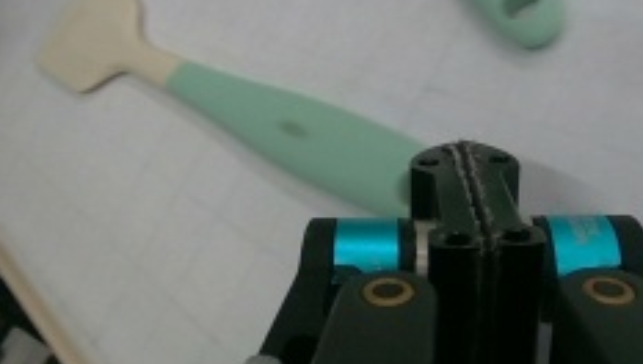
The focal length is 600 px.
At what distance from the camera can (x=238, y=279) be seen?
14.3 cm

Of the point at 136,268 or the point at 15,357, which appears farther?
the point at 15,357

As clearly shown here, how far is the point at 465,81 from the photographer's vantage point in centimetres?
12.2

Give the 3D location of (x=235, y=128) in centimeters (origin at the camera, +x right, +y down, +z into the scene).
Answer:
(-2.2, -1.4, 16.3)

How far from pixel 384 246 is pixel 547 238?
22mm

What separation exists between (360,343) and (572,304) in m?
0.023

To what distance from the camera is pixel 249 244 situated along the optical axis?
5.70 inches

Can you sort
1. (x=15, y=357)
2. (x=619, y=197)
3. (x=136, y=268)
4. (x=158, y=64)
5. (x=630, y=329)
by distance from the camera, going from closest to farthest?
1. (x=630, y=329)
2. (x=619, y=197)
3. (x=136, y=268)
4. (x=158, y=64)
5. (x=15, y=357)

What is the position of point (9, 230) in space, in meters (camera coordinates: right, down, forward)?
(-0.107, 0.017, 0.222)

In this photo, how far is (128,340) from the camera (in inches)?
6.33

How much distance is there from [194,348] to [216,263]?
0.066 feet

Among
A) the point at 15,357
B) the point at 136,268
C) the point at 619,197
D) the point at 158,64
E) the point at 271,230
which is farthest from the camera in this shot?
the point at 15,357

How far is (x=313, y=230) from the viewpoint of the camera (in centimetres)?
8.8

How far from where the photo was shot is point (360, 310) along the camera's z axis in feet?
0.217

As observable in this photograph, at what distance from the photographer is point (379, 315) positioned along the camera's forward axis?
0.065 m

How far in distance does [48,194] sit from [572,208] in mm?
177

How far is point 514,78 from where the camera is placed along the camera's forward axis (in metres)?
0.114

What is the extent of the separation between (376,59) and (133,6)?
0.402 ft

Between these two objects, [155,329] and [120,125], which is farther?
[120,125]

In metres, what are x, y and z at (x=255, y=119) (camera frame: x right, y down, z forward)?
(-0.017, -0.016, 0.159)

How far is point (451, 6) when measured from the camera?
131 millimetres

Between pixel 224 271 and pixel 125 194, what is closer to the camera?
pixel 224 271
